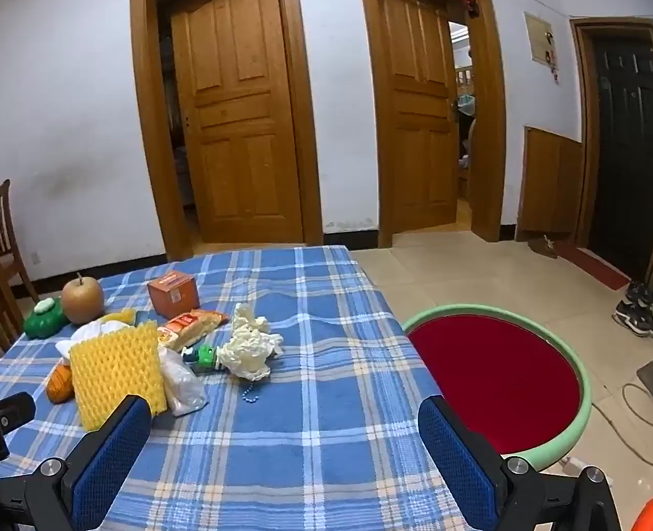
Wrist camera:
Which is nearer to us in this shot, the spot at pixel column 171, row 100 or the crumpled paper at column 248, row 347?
The crumpled paper at column 248, row 347.
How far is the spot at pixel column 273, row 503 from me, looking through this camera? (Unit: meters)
0.155 meters.
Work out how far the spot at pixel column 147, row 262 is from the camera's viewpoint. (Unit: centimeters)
182.6 centimeters.
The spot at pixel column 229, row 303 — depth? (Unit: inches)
15.2 inches.
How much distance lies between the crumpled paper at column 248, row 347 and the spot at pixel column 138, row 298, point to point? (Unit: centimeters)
27.4 centimeters.
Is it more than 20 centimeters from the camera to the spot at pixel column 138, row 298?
Yes.
